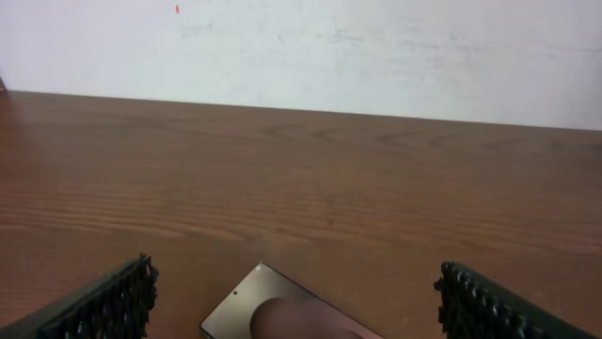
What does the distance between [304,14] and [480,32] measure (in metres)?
0.317

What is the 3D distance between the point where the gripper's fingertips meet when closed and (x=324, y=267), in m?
0.212

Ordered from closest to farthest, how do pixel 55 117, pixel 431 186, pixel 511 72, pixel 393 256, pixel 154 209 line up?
pixel 393 256, pixel 154 209, pixel 431 186, pixel 55 117, pixel 511 72

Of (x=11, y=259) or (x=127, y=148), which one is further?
(x=127, y=148)

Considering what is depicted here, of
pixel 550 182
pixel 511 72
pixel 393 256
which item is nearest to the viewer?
pixel 393 256

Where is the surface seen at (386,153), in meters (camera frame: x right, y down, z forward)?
(0.134, -0.027, 0.497)

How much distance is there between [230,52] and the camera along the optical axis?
1.805 ft

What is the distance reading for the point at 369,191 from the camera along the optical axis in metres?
0.407

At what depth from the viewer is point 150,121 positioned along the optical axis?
52.2 cm

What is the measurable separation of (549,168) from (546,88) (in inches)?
8.18

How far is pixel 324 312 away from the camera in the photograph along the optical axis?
0.254 meters

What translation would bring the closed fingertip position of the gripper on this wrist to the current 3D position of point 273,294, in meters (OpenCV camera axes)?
(-0.025, 0.071, 0.163)

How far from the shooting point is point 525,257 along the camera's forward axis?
328 millimetres

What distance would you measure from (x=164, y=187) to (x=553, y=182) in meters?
0.563

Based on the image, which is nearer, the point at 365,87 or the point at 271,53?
the point at 271,53

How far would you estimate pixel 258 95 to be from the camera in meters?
0.596

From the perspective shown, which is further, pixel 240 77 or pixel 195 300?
pixel 240 77

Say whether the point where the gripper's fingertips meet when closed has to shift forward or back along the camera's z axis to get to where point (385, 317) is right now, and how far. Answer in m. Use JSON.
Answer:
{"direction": "forward", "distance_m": 0.163}

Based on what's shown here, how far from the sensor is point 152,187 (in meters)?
0.376

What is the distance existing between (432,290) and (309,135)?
0.316 m

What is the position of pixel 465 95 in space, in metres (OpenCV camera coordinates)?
(0.323, -0.149, 0.607)

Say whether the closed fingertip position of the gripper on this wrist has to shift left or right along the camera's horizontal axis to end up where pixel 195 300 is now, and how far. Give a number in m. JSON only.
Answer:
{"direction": "left", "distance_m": 0.091}

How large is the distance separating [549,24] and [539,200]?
1.119ft

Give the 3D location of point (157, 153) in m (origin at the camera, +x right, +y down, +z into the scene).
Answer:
(-0.211, -0.023, 0.439)

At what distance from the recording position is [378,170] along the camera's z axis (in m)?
0.451

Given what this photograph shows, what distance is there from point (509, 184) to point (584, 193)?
11.1 cm

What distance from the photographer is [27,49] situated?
0.541 meters
